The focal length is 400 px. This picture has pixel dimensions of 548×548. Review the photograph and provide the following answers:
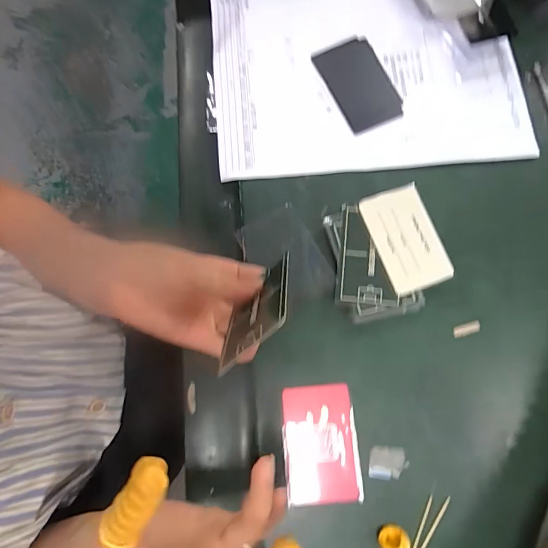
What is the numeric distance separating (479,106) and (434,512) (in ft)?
1.168

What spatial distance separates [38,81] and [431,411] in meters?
1.454

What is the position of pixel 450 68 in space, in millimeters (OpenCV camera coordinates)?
(173, -202, 390)

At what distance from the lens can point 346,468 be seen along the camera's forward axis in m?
0.314

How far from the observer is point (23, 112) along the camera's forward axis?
1.240m

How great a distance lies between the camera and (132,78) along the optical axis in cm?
124.6

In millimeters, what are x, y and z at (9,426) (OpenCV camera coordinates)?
(-173, 100, 260)

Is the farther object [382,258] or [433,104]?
[433,104]

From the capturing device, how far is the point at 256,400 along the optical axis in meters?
0.335

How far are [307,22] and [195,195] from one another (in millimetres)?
204

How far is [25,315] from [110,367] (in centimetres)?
8.9

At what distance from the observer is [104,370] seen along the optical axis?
316 mm

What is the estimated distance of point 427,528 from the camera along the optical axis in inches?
11.84

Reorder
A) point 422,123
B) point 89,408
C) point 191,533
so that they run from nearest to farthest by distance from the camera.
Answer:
point 191,533 → point 89,408 → point 422,123

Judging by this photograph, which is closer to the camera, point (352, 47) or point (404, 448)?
point (404, 448)

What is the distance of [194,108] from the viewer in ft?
1.278

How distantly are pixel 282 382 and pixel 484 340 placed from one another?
0.173 m

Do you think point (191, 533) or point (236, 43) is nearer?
point (191, 533)

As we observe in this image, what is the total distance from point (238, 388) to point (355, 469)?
113 mm

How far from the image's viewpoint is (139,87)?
4.082 feet

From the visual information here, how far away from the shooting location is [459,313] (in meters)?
0.343

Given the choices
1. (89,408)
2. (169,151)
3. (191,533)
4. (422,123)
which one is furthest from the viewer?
(169,151)

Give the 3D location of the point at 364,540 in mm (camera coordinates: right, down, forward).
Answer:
(69, 202, 302)
